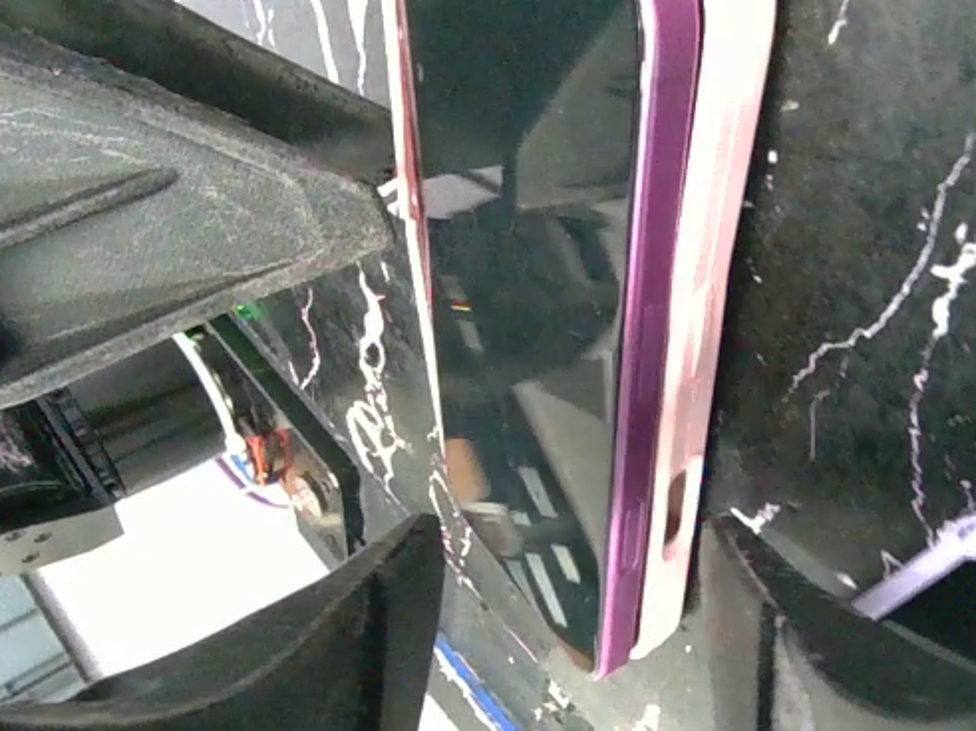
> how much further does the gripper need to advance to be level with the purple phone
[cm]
3.2
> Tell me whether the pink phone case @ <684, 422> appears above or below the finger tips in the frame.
above
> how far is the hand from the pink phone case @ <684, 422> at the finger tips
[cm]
2.8
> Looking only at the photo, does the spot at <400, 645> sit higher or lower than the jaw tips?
lower
